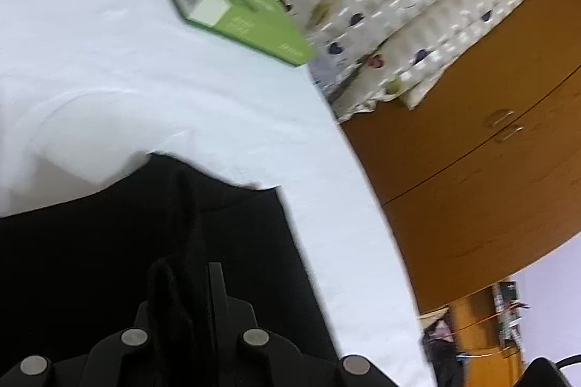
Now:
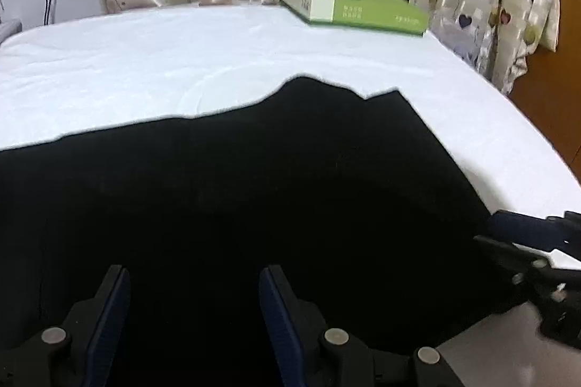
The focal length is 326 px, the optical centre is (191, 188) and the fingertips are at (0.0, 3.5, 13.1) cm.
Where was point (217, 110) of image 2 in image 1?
[41, 201]
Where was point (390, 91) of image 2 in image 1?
[265, 189]
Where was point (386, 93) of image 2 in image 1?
[260, 190]
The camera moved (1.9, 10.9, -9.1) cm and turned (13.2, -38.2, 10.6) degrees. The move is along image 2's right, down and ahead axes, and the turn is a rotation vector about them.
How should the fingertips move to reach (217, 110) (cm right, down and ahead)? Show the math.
Match in image 1: (41, 201)
Lens distortion: noticeable, but triangulation still works here
Without the rotation = (41, 201) rotated by (-13.2, 38.2, -10.6) degrees = (280, 284)
Shift in y = 284 - 110 = 174 px
Pixels from centre = 284 - 188 = 96 px
Depth = (focal length × move down - pixels from centre × move ahead) / shift = (326 × 10.9 - 96 × (-9.1)) / 174 = (3553.4 - (-873.6)) / 174 = 4427 / 174 = 25.4 cm
Right of the camera = (x - centre x) × depth / focal length = (217 - 191) × 25.4 / 326 = 2.0 cm
Down from the camera = (y - centre y) × depth / focal length = (110 - 188) × 25.4 / 326 = -6.1 cm
From the fingertips = (right, down, depth) - fingertips = (2.0, -6.1, 25.4) - (0.0, 3.5, 13.1) = (2.0, -9.6, 12.3) cm
Between the fingers? no
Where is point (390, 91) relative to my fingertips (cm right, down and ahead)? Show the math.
Match in image 1: (265, 189)
Lens distortion: too large to triangulate
Estimated depth ≈ 24.3 cm
Right of the camera ≈ 17.7 cm
Down from the camera ≈ -8.6 cm
From the fingertips = (right, down, depth) - fingertips = (17.7, -8.6, 24.3) - (0.0, 3.5, 13.1) = (17.7, -12.1, 11.2) cm
Between the fingers? no
